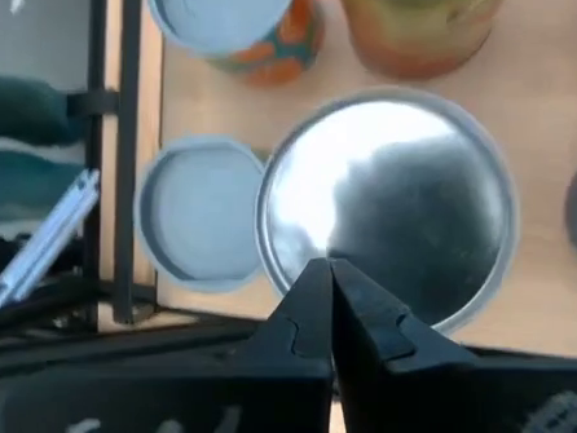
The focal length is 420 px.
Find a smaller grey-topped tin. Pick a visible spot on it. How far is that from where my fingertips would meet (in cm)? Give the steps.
Where the fingertips would meet: pixel (331, 273), depth ~ 10.9 cm
Smaller grey-topped tin: pixel (199, 211), depth ~ 17.3 cm
Forward = object depth - fingertip depth = 17.3 - 10.9 = 6.4 cm
Right of the fingertips ~ -4.8 cm
Down from the fingertips ~ -1.5 cm
Distance = sqrt(forward**2 + right**2 + down**2) = sqrt(6.4**2 + (-4.8)**2 + (-1.5)**2) = 8.1 cm
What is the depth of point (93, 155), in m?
0.42
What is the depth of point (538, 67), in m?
0.19
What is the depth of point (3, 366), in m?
0.23
